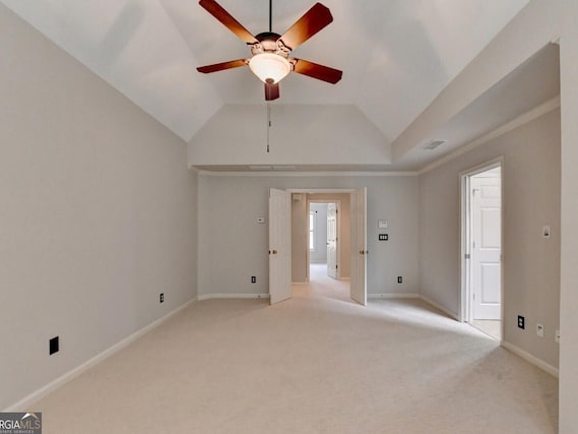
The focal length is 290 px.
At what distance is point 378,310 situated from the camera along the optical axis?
4434 millimetres

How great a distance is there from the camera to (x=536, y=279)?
2584 millimetres

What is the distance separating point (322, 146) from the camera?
4.64m

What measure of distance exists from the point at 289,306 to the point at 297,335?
4.37 ft

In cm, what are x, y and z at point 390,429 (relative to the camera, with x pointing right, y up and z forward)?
(66, -137, 180)

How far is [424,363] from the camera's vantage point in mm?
2676

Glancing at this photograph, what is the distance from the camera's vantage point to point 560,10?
1485 millimetres

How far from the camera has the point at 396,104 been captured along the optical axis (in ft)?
11.9

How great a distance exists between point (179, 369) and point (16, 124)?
2296 mm

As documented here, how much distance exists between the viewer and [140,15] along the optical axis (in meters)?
2.60

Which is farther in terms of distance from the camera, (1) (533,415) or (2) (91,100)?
(2) (91,100)

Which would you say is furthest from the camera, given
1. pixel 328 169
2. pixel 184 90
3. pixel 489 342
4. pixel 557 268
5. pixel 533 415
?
pixel 328 169

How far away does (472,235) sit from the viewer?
12.5ft

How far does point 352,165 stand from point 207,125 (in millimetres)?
2490

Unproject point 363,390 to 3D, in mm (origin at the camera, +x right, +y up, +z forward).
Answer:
(596, -1384, 2244)

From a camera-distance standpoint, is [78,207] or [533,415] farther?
[78,207]

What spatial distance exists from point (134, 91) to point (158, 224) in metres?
1.64

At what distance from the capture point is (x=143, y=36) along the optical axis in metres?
2.77

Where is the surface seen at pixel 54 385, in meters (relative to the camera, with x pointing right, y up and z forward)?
(-1.83, -1.32, 2.32)

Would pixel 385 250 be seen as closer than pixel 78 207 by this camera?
No

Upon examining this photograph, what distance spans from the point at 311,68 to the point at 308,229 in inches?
184

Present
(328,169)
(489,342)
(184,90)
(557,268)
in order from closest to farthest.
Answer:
(557,268) → (489,342) → (184,90) → (328,169)

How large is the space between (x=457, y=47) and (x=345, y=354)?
2.99m
